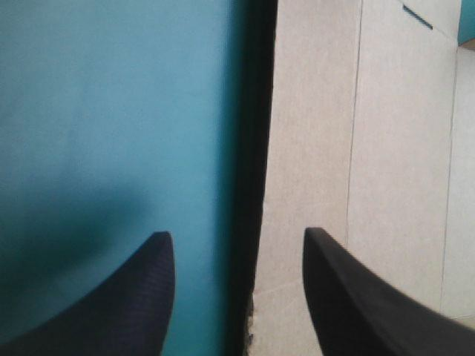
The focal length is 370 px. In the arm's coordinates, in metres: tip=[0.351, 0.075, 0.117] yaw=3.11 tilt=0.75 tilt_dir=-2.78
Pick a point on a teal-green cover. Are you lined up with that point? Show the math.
Teal-green cover: pixel (119, 88)
Going straight down, the gripper lands at: (166, 228)
Error right in the image ≈ -0.017 m
Error up in the image ≈ 0.057 m
Image right, in the arm's axes = (cos(yaw), sin(yaw)) = (cos(3.11), sin(3.11)) = (-1.000, 0.032)
Image up, in the arm's axes = (-sin(yaw), cos(yaw)) = (-0.032, -1.000)
Move = error right × image right + error up × image up = -0.017 × (-1.000, 0.032) + 0.057 × (-0.032, -1.000) = (0.015, -0.058) m
Goal = tip + move = (0.351, 0.075) + (0.015, -0.058) = (0.366, 0.017) m
Length of the move = √(0.015² + (-0.058)²) = 0.060 m
Lined up (within 0.02 m)? 0.060 ≥ 0.02, so no
